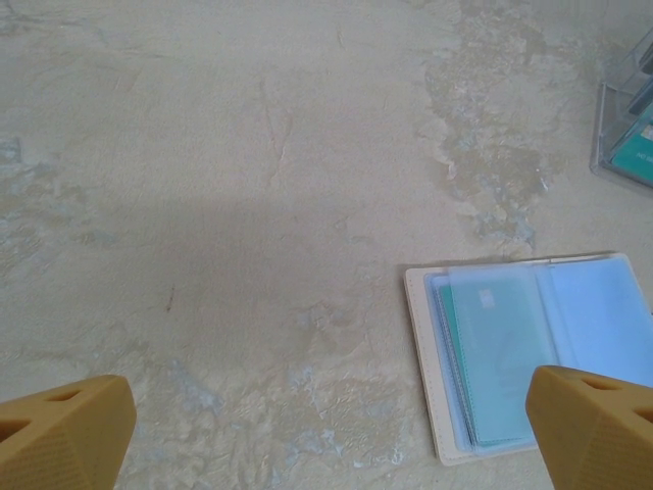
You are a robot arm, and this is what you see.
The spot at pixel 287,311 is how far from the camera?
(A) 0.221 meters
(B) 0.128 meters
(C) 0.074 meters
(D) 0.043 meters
A
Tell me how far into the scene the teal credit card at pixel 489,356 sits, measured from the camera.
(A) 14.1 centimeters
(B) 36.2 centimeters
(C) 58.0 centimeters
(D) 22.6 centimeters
D
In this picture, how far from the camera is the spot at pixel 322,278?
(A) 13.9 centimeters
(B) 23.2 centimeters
B
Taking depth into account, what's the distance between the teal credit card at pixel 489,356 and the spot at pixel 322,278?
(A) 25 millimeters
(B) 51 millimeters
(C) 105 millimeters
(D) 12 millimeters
C
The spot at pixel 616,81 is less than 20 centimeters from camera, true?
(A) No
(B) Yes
A
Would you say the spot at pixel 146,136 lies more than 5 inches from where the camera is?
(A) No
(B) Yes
B
